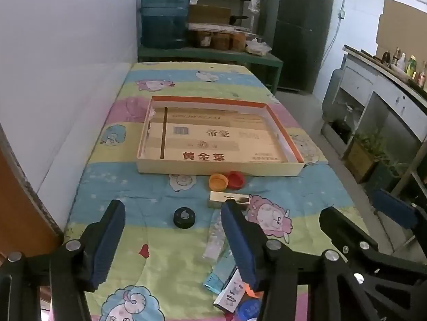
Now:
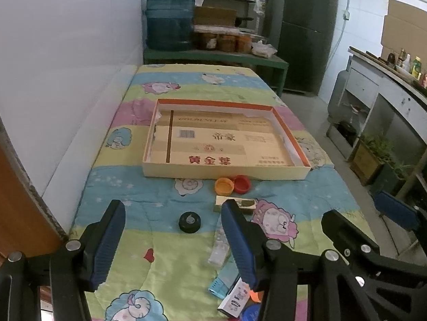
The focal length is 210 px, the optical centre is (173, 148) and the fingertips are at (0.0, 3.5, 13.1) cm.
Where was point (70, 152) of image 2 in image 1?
[65, 149]
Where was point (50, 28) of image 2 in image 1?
[48, 28]
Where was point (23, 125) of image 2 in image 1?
[19, 122]
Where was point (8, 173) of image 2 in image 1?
[4, 170]
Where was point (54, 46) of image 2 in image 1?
[51, 45]
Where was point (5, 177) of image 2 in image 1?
[2, 173]
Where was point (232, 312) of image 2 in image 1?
[228, 307]
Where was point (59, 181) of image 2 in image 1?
[53, 177]
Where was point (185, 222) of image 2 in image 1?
[179, 217]
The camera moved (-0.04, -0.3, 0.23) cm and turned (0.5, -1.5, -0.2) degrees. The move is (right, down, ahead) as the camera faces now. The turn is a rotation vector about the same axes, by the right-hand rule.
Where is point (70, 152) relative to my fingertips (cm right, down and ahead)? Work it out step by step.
Same point in image 1: (65, 149)
Lens distortion: too large to triangulate
Depth ≈ 28.2 cm
Right of the camera ≈ -15.1 cm
Down from the camera ≈ 0.6 cm
From the fingertips = (right, down, depth) - fingertips = (-15.1, 0.6, 28.2) - (0.0, 3.5, 13.1) = (-15.1, -2.9, 15.1) cm
Would the fingertips close on that exact spot? no
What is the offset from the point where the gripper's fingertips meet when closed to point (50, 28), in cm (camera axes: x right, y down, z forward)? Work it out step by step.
Same point in image 1: (48, 28)
Lens distortion: too large to triangulate
Depth ≈ 19.2 cm
Right of the camera ≈ -15.1 cm
Down from the camera ≈ -14.6 cm
From the fingertips = (right, down, depth) - fingertips = (-15.1, -14.6, 19.2) - (0.0, 3.5, 13.1) = (-15.1, -18.1, 6.1) cm
Would the fingertips close on that exact spot? no
